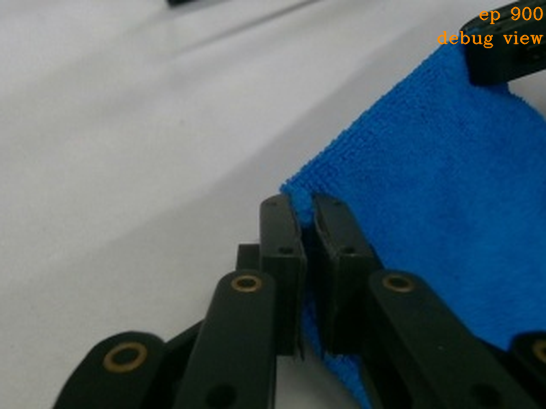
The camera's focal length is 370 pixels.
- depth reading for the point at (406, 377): 0.054 metres
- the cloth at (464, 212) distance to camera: 0.146 metres
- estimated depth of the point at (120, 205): 0.122 metres
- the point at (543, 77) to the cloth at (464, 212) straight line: 0.161 metres
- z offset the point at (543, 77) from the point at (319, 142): 0.080 metres
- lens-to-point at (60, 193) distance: 0.118 metres
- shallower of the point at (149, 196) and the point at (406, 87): the point at (149, 196)
